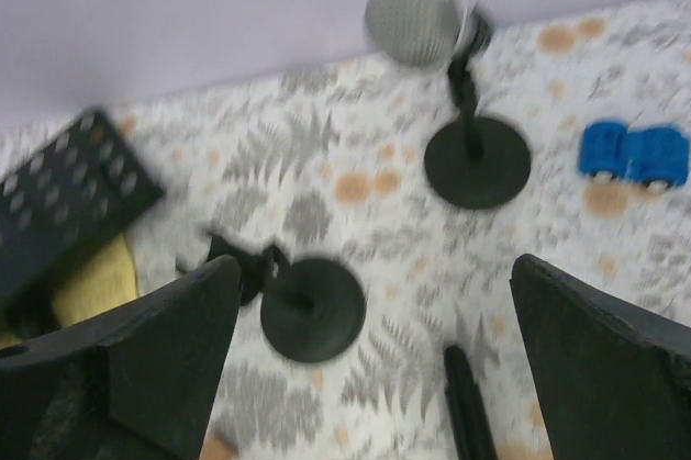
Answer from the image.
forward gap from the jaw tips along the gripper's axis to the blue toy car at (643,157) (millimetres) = 233
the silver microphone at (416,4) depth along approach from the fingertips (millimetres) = 127
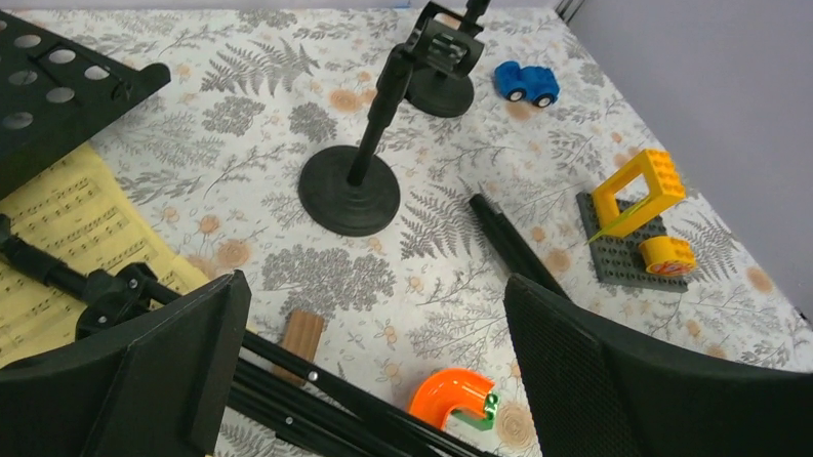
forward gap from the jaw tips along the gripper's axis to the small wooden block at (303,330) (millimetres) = 93
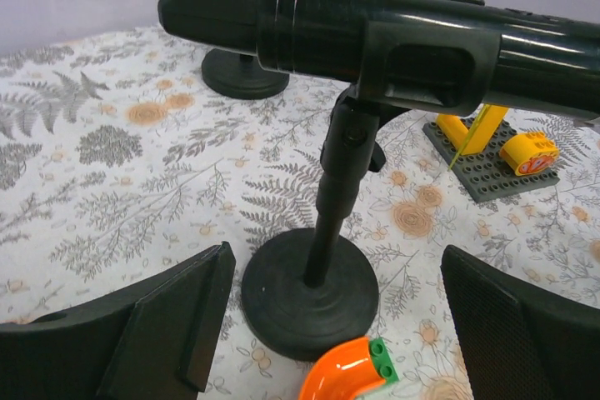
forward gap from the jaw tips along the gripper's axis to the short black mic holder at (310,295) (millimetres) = 43
